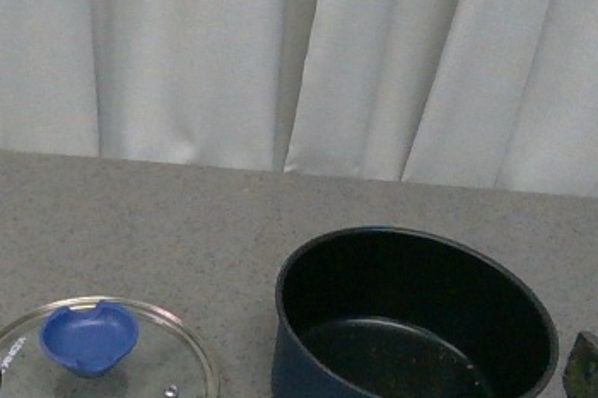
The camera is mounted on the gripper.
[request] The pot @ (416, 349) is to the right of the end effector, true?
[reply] Yes
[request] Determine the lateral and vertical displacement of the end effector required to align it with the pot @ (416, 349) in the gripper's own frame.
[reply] 14.1 centimeters to the right and 26.3 centimeters down
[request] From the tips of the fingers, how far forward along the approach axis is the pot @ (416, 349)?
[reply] 31.2 centimeters
